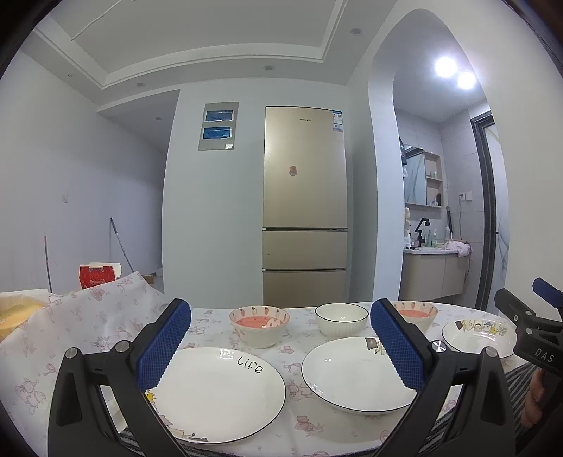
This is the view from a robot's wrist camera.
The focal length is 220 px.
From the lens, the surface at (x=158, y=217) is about 3.49 m away.
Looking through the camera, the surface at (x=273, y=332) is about 0.37 m away.
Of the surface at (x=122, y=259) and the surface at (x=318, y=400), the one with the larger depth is the surface at (x=122, y=259).
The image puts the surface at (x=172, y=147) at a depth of 1.66 m.
